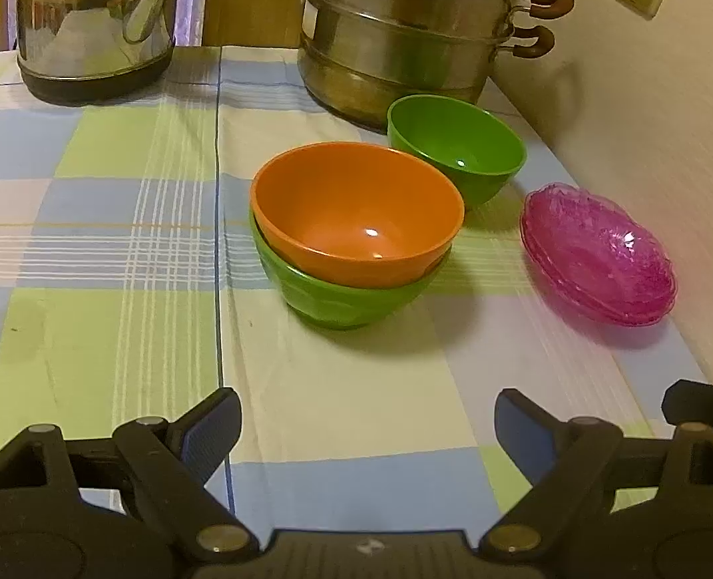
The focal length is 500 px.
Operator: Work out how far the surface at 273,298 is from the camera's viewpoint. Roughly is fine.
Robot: About 39 cm.
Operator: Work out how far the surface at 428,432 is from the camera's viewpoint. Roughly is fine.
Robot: About 34 cm.
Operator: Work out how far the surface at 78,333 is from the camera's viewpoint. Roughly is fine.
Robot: About 33 cm.
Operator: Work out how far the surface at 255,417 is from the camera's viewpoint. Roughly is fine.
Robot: About 32 cm.
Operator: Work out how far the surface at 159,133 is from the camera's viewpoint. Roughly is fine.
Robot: About 51 cm.
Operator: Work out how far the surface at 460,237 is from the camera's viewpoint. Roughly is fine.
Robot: About 49 cm.
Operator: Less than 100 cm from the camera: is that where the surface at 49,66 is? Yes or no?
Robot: Yes.
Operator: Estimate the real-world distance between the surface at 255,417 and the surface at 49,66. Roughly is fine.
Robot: About 49 cm.
